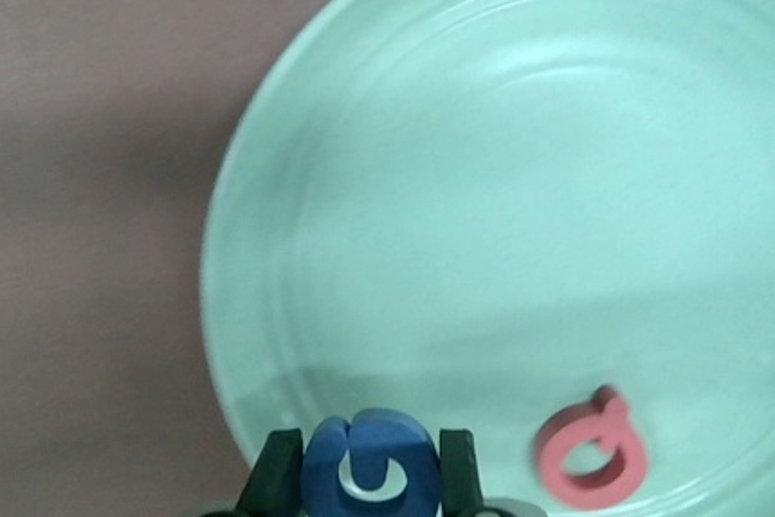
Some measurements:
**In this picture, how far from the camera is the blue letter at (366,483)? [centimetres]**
14.7 centimetres

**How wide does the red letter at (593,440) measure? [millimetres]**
31 millimetres

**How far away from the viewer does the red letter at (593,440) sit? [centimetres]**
20.4 centimetres

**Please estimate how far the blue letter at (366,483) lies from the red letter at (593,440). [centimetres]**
8.5 centimetres

